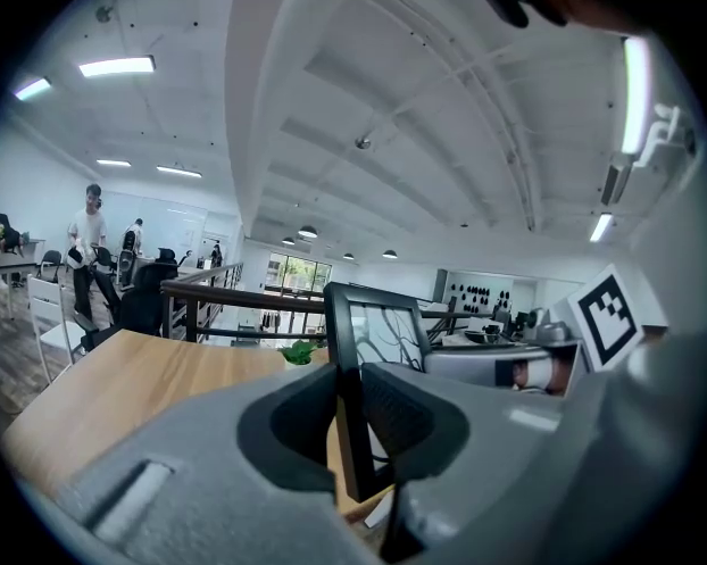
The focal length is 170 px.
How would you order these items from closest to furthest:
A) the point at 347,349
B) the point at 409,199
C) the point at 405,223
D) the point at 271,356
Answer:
the point at 347,349 → the point at 271,356 → the point at 409,199 → the point at 405,223

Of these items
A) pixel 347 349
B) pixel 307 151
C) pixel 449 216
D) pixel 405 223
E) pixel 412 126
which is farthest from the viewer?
pixel 405 223

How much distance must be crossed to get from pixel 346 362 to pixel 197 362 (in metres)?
0.794

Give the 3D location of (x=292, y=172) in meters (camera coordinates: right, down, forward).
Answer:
(-1.583, -2.908, 3.907)

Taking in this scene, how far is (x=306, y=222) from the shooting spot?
6.666m

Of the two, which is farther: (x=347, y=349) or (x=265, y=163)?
(x=265, y=163)

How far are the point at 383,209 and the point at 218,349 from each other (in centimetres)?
574.5

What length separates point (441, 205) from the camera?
4.357m

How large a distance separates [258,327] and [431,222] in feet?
29.981

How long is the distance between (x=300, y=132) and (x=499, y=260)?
6048mm

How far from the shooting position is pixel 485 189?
2.971 metres

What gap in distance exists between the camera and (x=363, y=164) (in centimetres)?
330.9

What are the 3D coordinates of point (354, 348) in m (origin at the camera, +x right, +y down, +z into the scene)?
(0.001, 0.048, 0.119)

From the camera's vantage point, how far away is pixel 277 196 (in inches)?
196.45

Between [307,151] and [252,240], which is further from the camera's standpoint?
[252,240]

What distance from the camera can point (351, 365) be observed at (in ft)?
0.367

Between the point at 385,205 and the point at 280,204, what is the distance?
11.813 feet

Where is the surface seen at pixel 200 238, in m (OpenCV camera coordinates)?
(-4.346, -1.264, 3.821)

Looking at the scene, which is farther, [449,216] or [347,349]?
[449,216]

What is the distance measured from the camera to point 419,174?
3.295m

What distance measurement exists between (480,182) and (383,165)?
209.8 cm

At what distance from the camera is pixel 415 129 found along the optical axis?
2.040 meters

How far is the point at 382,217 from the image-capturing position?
5.616 metres
